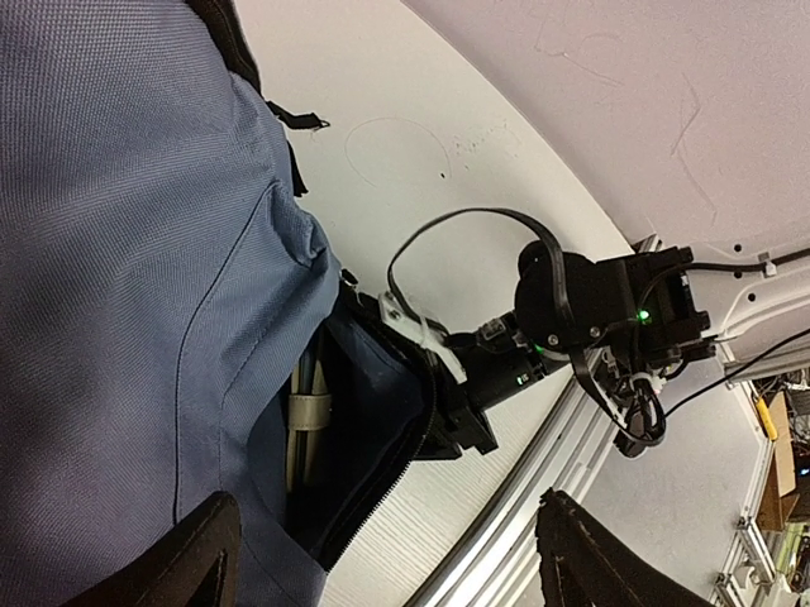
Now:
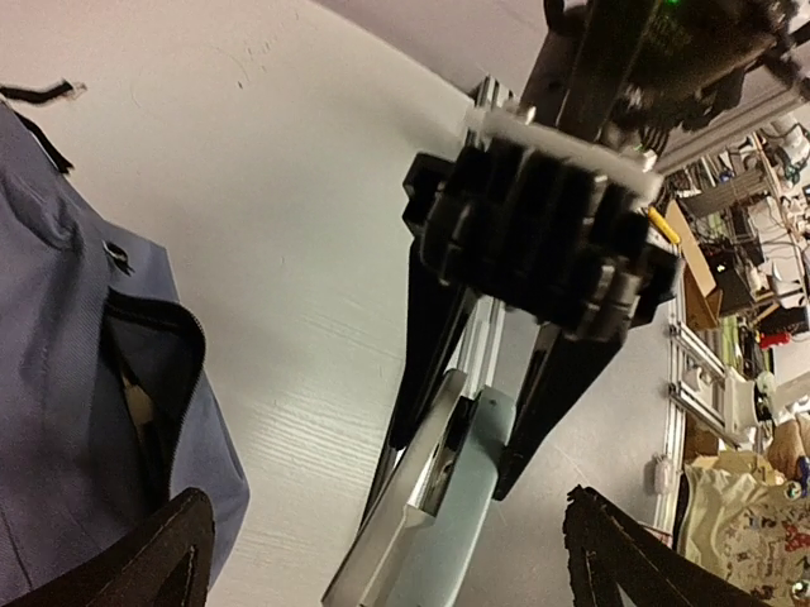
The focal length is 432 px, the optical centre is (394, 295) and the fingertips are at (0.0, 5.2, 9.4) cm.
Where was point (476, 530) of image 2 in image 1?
out of view
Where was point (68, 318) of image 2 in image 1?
[288, 323]
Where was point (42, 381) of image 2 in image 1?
[240, 366]
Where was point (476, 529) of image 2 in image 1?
out of view
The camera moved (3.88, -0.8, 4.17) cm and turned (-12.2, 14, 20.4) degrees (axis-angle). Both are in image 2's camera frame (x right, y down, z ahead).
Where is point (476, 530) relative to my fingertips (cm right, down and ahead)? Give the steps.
Match in image 1: out of view, so can't triangulate
Depth ≈ 12.7 cm
Right of the camera ≈ 2.7 cm
Down from the camera ≈ 7.8 cm
From the fingertips = (right, down, depth) - fingertips = (2.7, 7.8, 12.7) - (0.0, 5.2, 9.4) = (2.7, 2.6, 3.3) cm
Between the fingers? no
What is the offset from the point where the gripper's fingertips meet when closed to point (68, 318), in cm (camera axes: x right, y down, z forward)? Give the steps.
Match in image 1: (288, 323)
Lens distortion: too large to triangulate
Depth ≈ 14.4 cm
Right of the camera ≈ -13.5 cm
Down from the camera ≈ 0.9 cm
From the fingertips = (right, down, depth) - fingertips = (-13.5, 0.9, 14.4) - (0.0, 5.2, 9.4) = (-13.5, -4.3, 5.0) cm
Between the fingers? no
